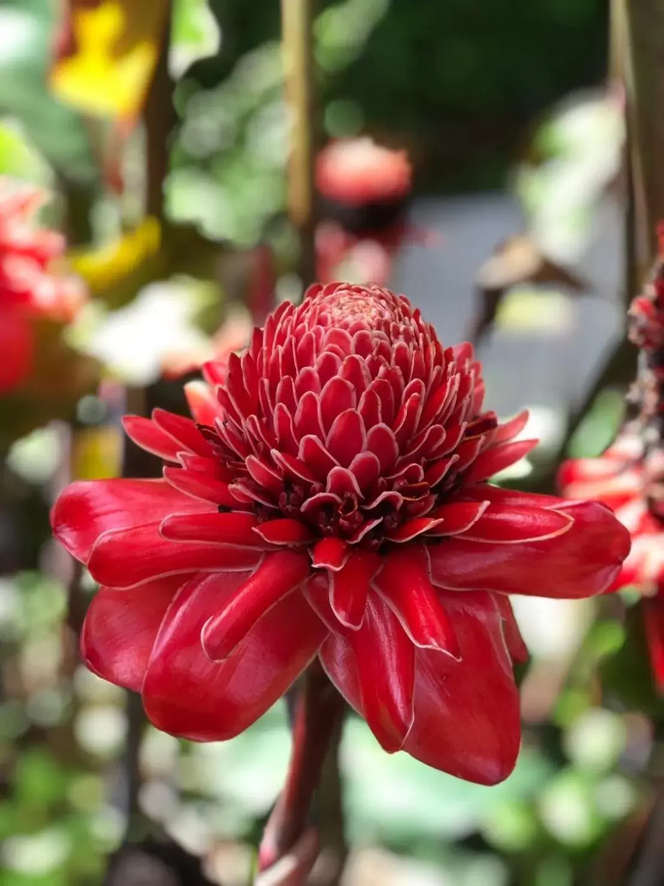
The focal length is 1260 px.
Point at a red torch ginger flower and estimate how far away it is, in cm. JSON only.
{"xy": [331, 541], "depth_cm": 31.2}
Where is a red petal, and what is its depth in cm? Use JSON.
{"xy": [539, 559], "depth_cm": 31.1}
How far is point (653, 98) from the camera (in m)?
0.389
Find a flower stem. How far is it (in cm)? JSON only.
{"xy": [302, 764], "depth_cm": 34.4}
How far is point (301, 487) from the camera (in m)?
0.322
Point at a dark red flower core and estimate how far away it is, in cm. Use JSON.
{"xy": [350, 416], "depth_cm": 31.2}
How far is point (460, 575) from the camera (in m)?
0.314
